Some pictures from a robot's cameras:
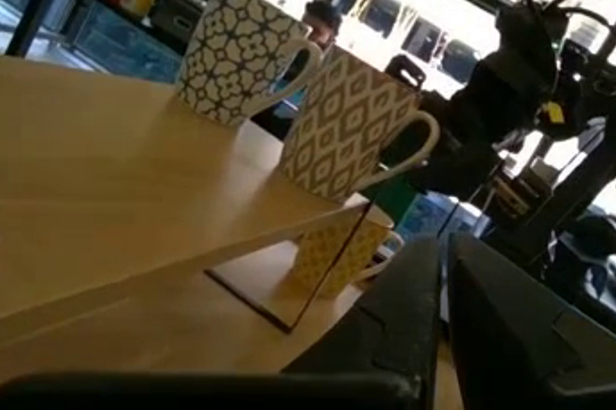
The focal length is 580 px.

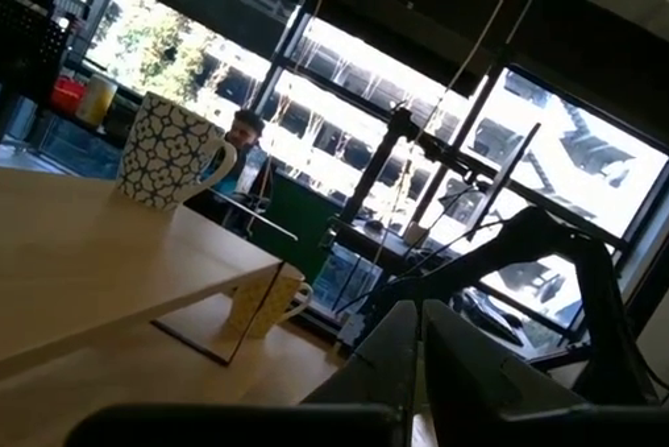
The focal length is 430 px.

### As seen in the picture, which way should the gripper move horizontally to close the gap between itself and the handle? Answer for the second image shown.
Left

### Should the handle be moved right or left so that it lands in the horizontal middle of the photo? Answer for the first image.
Left

